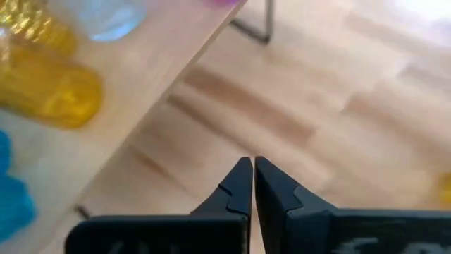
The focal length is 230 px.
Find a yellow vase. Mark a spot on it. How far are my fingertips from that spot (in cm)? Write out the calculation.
Where the fingertips would meet: at (251, 166), depth ≈ 10.9 cm
Yellow vase: at (51, 88), depth ≈ 17.8 cm
Ahead = object depth − fingertip depth = 17.8 − 10.9 = 6.9 cm
Right of the fingertips ≈ -15.1 cm
Down from the fingertips ≈ -4.9 cm
Distance = √(ahead² + right² + down²) = √(6.9² + (-15.1)² + (-4.9)²) = 17.3 cm
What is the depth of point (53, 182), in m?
0.223
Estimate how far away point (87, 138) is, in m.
0.226
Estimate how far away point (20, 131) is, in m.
0.239
